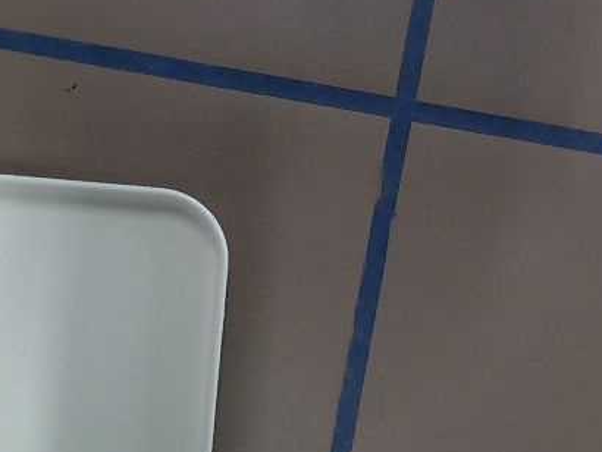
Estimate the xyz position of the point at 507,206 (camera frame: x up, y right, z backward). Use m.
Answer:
(0.010, 0.100, -0.328)

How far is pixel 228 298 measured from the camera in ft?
1.085

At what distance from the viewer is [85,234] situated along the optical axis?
0.330m

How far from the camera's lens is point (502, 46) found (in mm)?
327

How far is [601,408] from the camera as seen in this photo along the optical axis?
32.8cm

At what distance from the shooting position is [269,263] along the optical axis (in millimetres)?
330

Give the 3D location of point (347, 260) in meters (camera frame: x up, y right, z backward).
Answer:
(-0.017, 0.023, -0.329)

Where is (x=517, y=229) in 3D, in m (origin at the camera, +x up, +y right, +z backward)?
(-0.002, 0.105, -0.328)

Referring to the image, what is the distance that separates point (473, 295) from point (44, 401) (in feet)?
0.705

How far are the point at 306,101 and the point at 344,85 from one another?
0.066 feet

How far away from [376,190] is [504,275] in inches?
2.95

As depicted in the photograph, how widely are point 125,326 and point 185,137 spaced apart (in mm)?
96

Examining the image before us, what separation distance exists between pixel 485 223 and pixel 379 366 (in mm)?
86

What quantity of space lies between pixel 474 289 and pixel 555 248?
4.4 centimetres

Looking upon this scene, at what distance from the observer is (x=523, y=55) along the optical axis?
32.7cm

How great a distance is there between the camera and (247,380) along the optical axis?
0.331 m

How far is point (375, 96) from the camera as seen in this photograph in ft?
1.079

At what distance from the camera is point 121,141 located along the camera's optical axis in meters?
0.331
